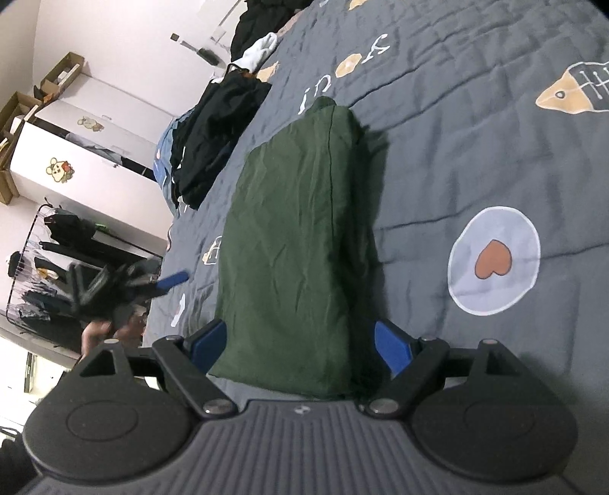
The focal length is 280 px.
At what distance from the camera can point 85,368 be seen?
0.062 m

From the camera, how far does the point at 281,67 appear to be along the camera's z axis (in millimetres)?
682

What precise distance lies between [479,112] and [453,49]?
0.116 m

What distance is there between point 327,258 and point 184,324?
400 mm

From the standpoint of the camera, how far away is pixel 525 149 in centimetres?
13.7

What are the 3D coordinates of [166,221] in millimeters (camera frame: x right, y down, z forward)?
(-1027, -259, 1971)

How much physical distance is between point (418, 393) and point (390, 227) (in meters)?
0.167

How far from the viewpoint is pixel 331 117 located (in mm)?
244

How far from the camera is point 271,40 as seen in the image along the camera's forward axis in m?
0.848

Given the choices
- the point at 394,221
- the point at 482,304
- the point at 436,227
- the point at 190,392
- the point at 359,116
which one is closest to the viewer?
the point at 190,392

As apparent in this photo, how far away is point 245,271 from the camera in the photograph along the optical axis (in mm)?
306

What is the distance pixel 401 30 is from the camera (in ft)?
0.981

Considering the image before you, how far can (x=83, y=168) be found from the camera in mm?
1514

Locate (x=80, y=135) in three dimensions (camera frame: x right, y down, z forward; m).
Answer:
(-1.667, -0.908, 1.507)

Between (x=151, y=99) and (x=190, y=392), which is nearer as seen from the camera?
(x=190, y=392)

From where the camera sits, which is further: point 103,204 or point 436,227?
point 103,204

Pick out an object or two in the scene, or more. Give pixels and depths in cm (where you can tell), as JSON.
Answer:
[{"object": "clothes rack", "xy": [41, 266]}, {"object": "white cabinet", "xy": [76, 160], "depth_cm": 146.5}, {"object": "green garment", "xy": [293, 243], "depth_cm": 24.2}]

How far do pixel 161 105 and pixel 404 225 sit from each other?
8.834 ft
